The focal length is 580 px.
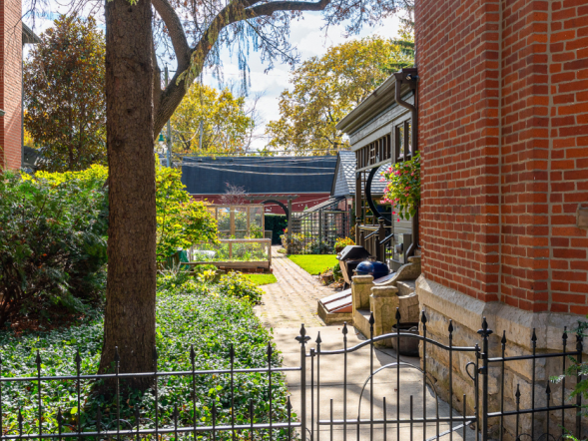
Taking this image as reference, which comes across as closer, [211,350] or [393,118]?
[211,350]

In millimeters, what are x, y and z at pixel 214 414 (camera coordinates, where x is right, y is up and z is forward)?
(-473, -1154, 3447)

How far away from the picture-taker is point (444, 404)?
559 cm

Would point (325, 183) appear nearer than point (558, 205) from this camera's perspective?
No

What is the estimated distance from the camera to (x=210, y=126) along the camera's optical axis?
46.8 meters

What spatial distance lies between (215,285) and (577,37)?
28.4ft

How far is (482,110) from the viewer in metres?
4.83

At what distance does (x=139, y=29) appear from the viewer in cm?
483

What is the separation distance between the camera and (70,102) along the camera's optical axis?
20560 mm

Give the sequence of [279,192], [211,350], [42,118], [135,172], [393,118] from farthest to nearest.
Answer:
[279,192]
[42,118]
[393,118]
[211,350]
[135,172]

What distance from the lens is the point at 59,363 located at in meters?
5.61

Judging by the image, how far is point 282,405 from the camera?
4.65 m

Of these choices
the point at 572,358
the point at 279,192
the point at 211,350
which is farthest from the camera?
the point at 279,192

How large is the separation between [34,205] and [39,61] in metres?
14.2

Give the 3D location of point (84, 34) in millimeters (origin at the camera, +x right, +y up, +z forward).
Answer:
(-7282, 6468, 20503)

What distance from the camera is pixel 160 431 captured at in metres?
3.57

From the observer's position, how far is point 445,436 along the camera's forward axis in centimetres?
471

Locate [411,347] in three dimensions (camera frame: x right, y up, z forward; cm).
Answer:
(151, -164, 743)

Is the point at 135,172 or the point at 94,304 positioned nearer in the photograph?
the point at 135,172

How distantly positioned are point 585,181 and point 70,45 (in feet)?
65.2

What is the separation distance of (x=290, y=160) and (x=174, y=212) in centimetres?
2583

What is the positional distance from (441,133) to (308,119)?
37692 millimetres

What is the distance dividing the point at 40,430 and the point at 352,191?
61.9 ft
